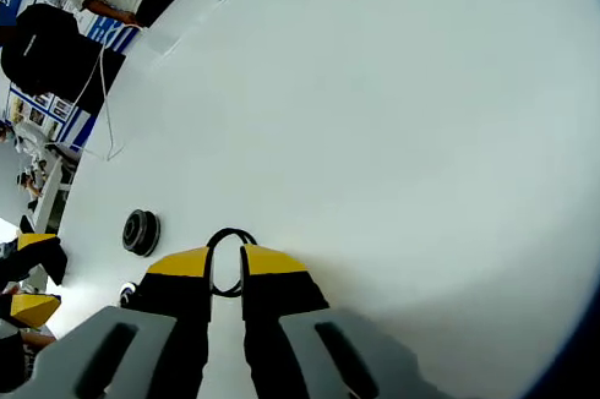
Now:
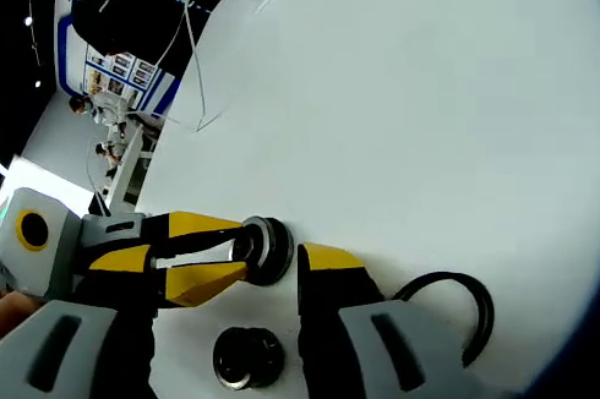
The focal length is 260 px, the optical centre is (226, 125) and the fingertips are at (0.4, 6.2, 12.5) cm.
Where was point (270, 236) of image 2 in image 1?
[143, 224]
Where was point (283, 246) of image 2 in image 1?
[152, 231]
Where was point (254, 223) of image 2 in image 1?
[136, 214]
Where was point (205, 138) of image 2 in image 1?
[115, 165]
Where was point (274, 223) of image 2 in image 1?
[149, 215]
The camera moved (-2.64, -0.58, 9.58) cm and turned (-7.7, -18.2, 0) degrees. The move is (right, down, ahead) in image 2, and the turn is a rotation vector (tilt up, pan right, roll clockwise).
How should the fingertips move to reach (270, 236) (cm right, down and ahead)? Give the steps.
Same point in image 1: (143, 224)
Lens distortion: too large to triangulate
Estimated depth ~ 13.3 cm
Right of the camera ~ 2.4 cm
Down from the camera ~ 6.1 cm
Offset = (right, down, depth) - fingertips = (2.4, 6.1, 13.3) - (0.4, 6.2, 12.5) = (2.0, -0.1, 0.8) cm
Between the fingers? maybe
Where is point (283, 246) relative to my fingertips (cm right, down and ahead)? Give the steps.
Same point in image 1: (152, 231)
Lens distortion: significant, but it mostly cancels in the depth
Corrected for the turn = (152, 231) rotated by (7.7, 18.2, 0) degrees = (238, 189)
Disparity in y = 189 - 246 = -57 px
Pixels from centre = 189 - 125 = 64 px
Depth = (focal length * move down - pixels from centre * move ahead) / disparity = (260 * (-0.58) - 64 * 9.58) / (-57) = (-150.8 - 613.12) / (-57) = -763.92 / (-57) = 13.4 cm
Right of the camera ~ 3.2 cm
Down from the camera ~ 6.9 cm
Offset = (right, down, depth) - fingertips = (3.2, 6.9, 13.4) - (0.4, 6.2, 12.5) = (2.8, 0.7, 0.9) cm
Between the fingers? maybe
